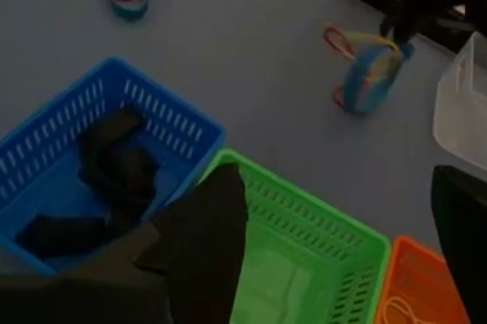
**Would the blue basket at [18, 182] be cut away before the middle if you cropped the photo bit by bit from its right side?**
No

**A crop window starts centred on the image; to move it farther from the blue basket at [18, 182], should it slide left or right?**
Right

